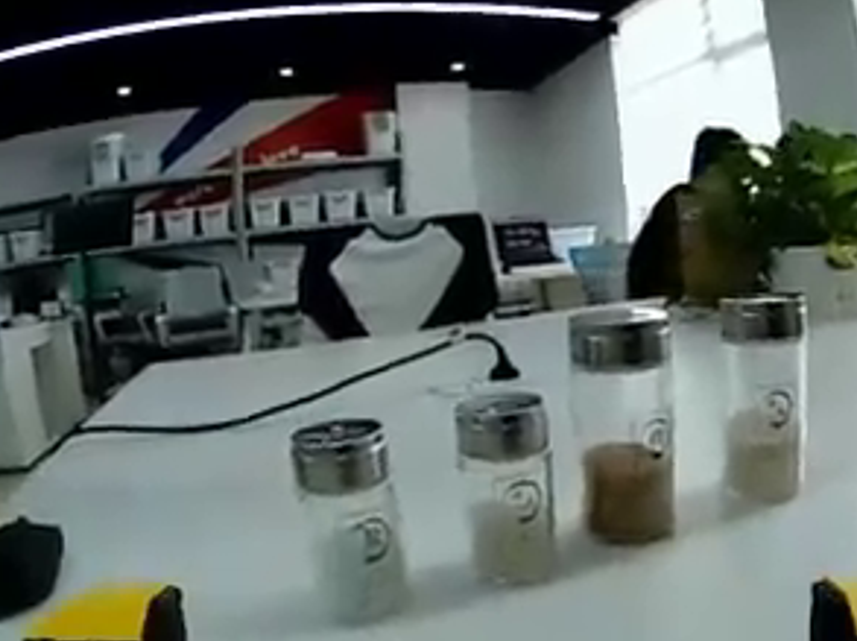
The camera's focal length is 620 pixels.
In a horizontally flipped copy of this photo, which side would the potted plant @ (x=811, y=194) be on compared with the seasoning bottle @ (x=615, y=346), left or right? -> left
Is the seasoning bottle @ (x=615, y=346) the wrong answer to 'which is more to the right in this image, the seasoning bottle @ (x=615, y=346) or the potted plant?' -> yes
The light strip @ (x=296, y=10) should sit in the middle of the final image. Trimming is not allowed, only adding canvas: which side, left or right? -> left
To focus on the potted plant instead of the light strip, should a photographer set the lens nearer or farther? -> nearer
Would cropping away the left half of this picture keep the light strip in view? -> no
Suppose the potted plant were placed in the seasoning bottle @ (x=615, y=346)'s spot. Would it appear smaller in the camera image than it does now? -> no
